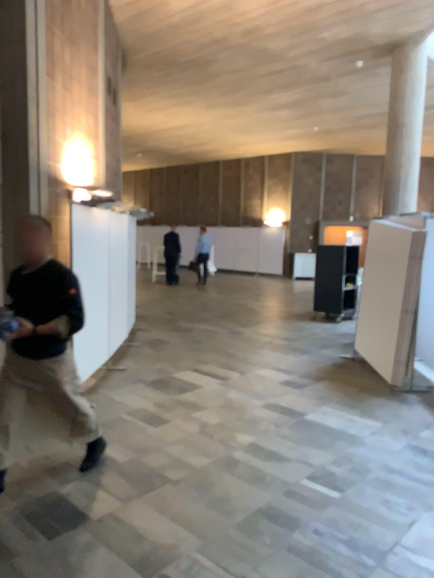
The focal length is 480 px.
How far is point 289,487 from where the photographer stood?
3.21 metres

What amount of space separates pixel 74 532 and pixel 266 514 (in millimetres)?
1123

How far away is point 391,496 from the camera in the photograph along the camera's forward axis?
10.2 feet

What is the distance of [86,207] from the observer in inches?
195

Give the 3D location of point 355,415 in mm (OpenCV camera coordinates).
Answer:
(1274, 1193, 4445)

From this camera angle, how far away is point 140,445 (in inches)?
149

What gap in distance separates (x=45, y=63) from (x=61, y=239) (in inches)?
63.3

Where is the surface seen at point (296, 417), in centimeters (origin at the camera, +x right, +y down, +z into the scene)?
(72, 120, 439)

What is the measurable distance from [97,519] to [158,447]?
3.19ft

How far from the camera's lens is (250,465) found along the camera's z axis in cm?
350

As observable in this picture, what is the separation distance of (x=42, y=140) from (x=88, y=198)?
2.33ft

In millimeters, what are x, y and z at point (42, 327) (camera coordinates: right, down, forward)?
(-1043, 239, 2850)

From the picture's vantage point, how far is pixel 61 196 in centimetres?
472

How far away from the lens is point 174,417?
170 inches

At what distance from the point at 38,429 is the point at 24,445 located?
0.40 feet

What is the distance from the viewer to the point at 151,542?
2.63m

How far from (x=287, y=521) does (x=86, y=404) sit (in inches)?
60.9

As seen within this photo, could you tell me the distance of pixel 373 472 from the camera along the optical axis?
3.44 metres
